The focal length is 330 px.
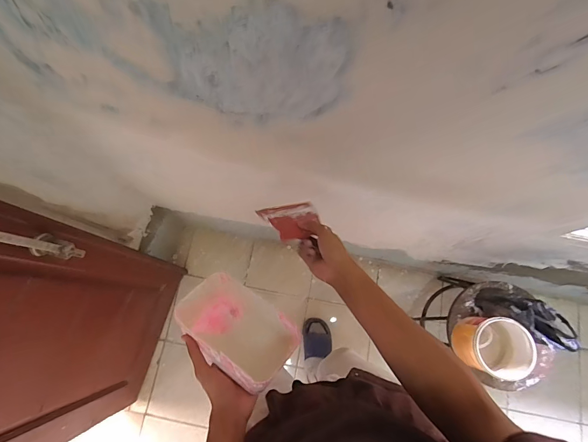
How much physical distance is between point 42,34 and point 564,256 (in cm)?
128.1

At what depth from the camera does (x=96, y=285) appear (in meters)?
0.921

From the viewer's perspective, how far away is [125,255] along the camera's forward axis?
1.027 m

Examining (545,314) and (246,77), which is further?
(545,314)

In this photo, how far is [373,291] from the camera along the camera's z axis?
0.508m

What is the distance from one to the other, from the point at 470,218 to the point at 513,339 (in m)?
0.388

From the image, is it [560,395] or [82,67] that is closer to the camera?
[82,67]

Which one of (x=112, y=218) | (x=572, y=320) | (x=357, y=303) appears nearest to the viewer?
(x=357, y=303)

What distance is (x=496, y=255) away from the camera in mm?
1072

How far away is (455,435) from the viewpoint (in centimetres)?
38.8

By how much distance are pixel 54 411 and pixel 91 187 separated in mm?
602

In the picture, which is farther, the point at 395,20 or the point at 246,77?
the point at 246,77

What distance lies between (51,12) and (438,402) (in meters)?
0.683

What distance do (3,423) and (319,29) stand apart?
3.310ft

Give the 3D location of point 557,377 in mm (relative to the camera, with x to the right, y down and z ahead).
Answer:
(1078, 639, 1344)

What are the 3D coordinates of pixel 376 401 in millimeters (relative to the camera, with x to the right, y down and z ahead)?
(120, 263, 478)

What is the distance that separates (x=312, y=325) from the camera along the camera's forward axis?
1.452 meters

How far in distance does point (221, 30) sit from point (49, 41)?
0.926ft

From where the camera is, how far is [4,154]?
677mm

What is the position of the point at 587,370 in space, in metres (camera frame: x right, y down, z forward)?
(1.349, 0.687, 1.513)

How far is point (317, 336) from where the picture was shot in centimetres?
143.7

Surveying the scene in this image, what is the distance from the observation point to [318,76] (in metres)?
0.424

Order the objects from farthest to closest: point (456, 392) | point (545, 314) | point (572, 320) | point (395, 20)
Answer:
point (572, 320)
point (545, 314)
point (456, 392)
point (395, 20)
